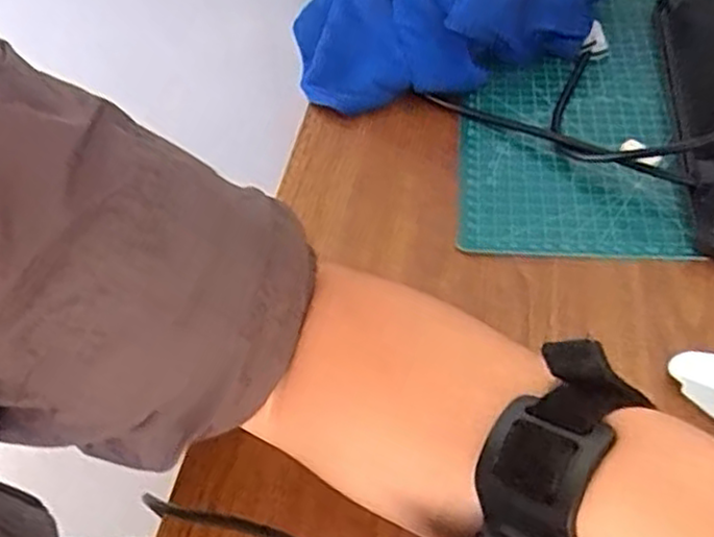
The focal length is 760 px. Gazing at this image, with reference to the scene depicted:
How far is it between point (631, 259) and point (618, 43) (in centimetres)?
23.5

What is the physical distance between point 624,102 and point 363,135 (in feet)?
0.618

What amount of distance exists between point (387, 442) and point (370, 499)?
0.039 metres

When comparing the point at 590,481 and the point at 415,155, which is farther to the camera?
the point at 415,155

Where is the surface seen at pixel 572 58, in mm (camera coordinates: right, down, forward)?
(163, -158, 556)

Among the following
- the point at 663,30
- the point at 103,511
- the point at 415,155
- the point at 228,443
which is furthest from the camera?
the point at 103,511

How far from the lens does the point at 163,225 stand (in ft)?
0.874

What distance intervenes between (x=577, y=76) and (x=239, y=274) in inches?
15.10

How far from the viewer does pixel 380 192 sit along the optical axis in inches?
19.26

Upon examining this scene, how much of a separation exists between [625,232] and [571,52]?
0.181 m

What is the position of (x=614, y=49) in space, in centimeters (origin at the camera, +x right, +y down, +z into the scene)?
(20.0, -17.0, 57.0)

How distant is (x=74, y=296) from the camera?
0.826 feet

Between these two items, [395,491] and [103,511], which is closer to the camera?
[395,491]

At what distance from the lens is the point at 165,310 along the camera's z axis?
26.1 centimetres

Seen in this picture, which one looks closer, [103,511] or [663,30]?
[663,30]

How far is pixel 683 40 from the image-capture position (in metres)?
0.552

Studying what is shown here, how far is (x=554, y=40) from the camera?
1.802 feet

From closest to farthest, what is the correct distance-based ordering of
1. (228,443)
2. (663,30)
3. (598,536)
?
1. (598,536)
2. (228,443)
3. (663,30)

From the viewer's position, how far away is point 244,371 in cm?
28.7

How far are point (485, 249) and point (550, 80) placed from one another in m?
0.181

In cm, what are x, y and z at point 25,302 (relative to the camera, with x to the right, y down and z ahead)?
(-10.6, 1.1, 25.0)

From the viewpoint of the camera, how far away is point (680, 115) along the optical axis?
499 mm

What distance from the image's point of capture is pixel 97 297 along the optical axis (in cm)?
25.3
